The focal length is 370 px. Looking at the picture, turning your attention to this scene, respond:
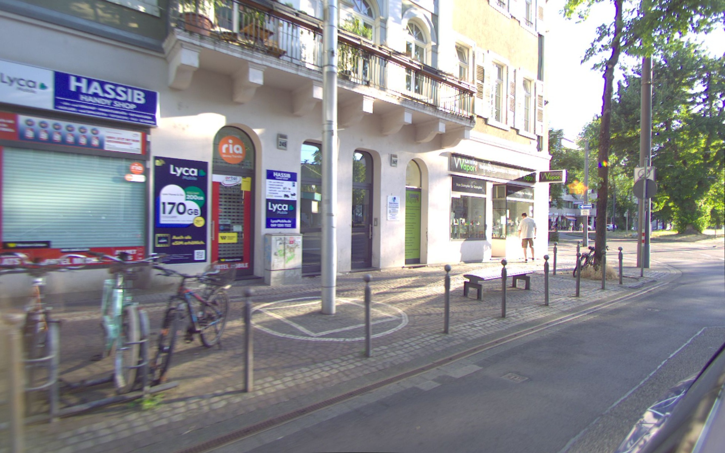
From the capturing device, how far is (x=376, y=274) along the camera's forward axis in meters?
9.80

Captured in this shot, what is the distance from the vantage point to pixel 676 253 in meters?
18.9

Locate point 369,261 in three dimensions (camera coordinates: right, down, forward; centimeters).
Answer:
(33, 108, 1085)

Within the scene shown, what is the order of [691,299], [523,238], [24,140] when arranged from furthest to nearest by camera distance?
[523,238] → [691,299] → [24,140]

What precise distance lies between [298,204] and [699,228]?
4814 cm

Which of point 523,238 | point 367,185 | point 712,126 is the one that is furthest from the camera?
point 712,126

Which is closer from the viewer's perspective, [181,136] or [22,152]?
[22,152]

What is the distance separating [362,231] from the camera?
470 inches

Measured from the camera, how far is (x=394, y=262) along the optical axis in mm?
11073

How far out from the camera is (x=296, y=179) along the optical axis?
8989 mm

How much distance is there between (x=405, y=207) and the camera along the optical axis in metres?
11.4

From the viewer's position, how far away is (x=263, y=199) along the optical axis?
846 cm

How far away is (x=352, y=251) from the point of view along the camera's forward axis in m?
12.4

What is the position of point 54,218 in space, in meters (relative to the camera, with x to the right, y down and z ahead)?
(-5.02, -0.06, 6.22)

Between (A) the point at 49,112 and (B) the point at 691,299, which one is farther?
(B) the point at 691,299

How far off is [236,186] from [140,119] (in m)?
2.52

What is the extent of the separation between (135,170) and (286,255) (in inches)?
132

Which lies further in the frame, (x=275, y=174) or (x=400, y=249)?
(x=400, y=249)

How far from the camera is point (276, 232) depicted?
8.32m

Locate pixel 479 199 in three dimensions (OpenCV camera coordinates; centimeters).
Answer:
(471, -84, 1445)

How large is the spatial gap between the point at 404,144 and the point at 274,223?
4796 millimetres

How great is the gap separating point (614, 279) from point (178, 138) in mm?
11242

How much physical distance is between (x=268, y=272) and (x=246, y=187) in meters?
1.95
